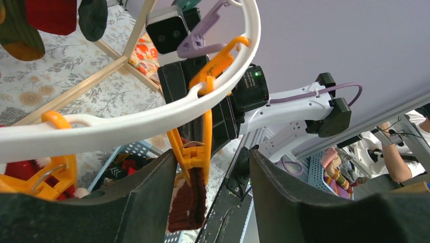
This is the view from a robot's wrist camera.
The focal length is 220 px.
Operator: camera to the orange clip seen at (x=195, y=151) distance pls
Robot: It's roughly 141 millimeters from the lens.
Operator: Check: the orange clip seen at (x=195, y=151) lies to the left of the end effector? Yes or no?
Robot: yes
